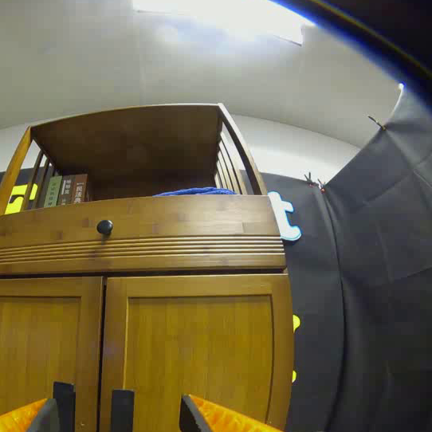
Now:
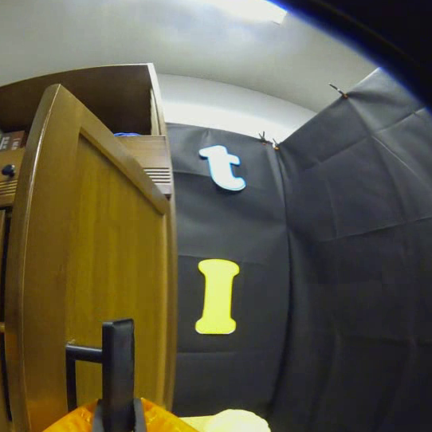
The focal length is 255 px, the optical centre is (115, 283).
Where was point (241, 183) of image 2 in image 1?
[297, 232]
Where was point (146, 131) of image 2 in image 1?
[213, 179]
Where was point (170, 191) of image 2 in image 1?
[283, 262]
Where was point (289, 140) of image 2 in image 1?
[335, 181]
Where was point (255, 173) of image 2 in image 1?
[307, 219]
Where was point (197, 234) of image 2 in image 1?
hidden
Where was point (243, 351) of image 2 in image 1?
[300, 398]
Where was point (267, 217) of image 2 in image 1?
[321, 265]
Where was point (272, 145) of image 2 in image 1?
[318, 187]
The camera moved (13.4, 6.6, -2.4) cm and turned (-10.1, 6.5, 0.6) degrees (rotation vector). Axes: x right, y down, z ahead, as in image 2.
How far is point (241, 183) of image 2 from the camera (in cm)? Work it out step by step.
Same point in image 1: (297, 232)
Lens distortion: too large to triangulate
Depth ≈ 92.5 cm
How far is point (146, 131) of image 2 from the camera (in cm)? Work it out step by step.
Same point in image 1: (213, 179)
Lens distortion: too large to triangulate
Depth ≈ 79.7 cm
